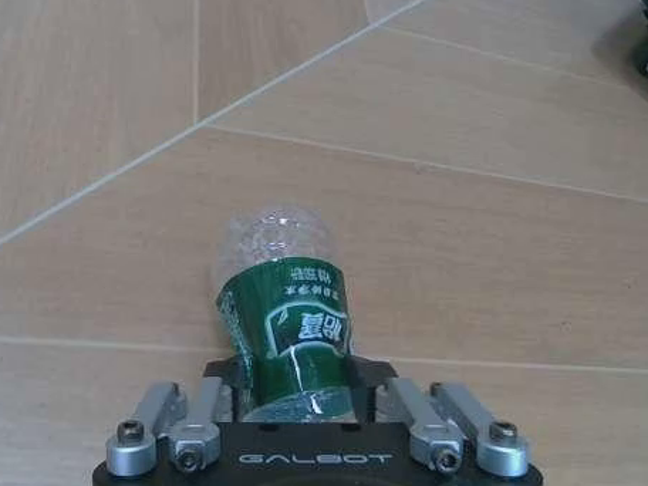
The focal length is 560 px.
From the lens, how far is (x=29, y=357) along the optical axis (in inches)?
8.43

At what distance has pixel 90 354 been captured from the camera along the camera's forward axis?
0.224m

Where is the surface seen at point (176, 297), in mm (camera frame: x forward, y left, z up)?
(250, 68, -25)

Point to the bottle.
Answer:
[283, 300]

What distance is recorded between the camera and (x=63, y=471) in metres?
0.200

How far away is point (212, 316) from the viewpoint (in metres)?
0.249

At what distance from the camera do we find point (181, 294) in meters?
0.252

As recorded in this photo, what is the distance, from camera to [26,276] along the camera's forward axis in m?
0.230

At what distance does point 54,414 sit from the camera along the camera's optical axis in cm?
20.8

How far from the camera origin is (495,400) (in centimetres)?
28.6
